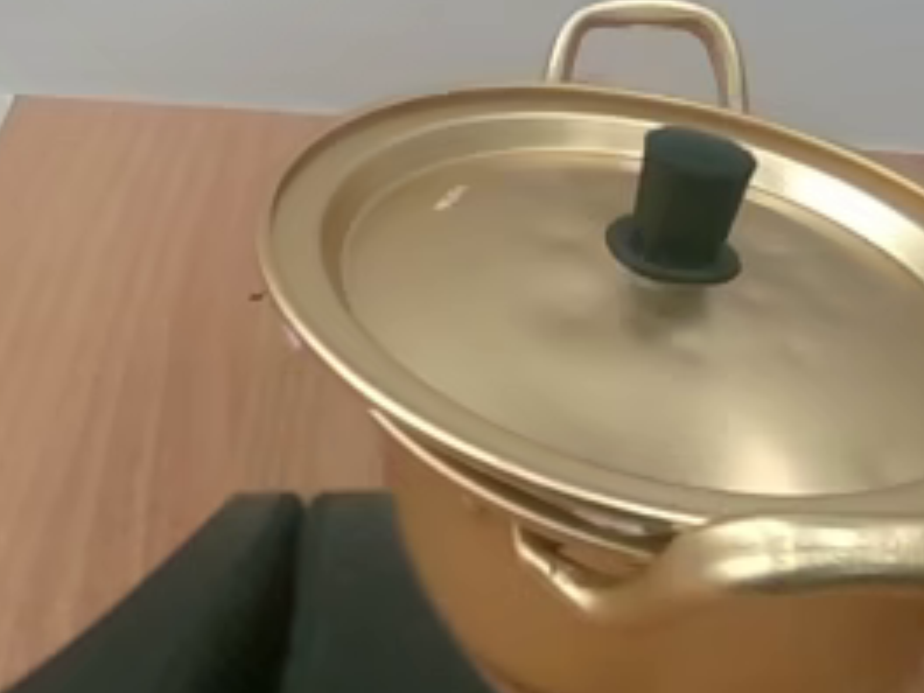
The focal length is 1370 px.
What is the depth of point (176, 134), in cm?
47.6
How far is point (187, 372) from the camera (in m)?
0.364
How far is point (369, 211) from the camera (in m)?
0.301
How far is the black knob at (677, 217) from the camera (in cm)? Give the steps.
True span ≈ 3.2 cm
Edge pixels: (669, 282), (690, 130)
Apparent span = √((690 - 669)² + (282 - 130)²) = 153 px
Distance from the camera = focal length · true span / apparent span = 1370 · 3.2 / 153 = 28.7 cm
